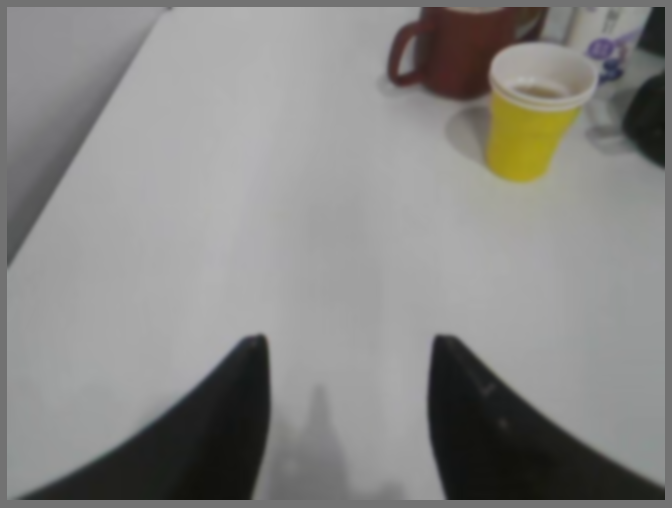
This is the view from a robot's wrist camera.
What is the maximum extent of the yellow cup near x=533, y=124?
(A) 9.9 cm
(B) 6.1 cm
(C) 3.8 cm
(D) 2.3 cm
A
